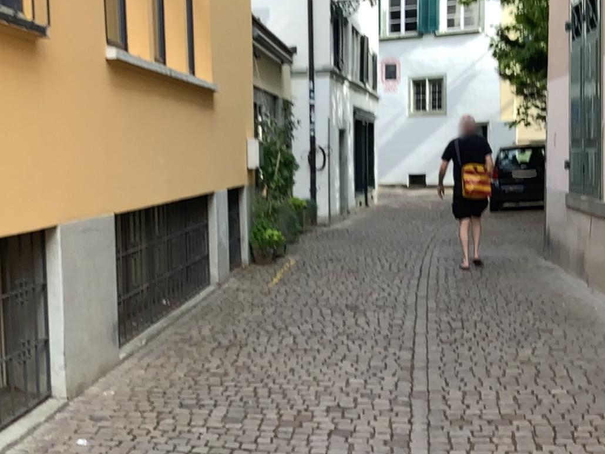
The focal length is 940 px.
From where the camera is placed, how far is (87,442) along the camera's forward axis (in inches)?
182

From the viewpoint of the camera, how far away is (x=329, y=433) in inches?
189

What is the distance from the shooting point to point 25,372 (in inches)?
190

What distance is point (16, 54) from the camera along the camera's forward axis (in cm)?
466
